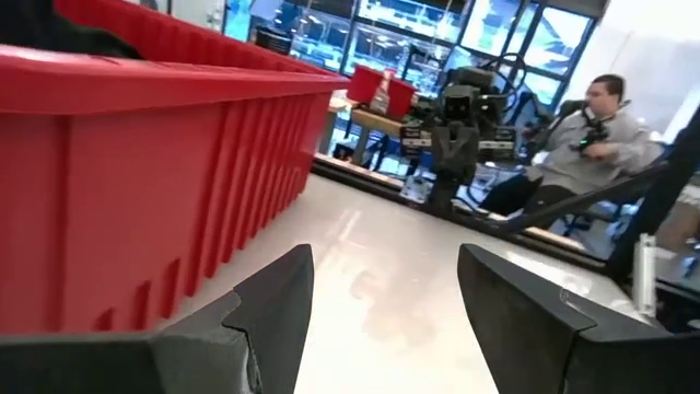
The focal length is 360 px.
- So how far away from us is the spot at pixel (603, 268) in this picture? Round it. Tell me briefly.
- Somewhere near 27 inches.
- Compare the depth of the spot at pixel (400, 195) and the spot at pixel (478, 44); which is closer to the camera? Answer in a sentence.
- The spot at pixel (400, 195) is nearer.
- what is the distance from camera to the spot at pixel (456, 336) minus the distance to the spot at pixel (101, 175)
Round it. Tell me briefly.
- About 9 inches further away.
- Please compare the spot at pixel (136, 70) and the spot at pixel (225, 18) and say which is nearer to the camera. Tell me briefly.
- the spot at pixel (136, 70)
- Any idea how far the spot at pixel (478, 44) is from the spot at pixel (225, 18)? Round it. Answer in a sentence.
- I get 109 inches.
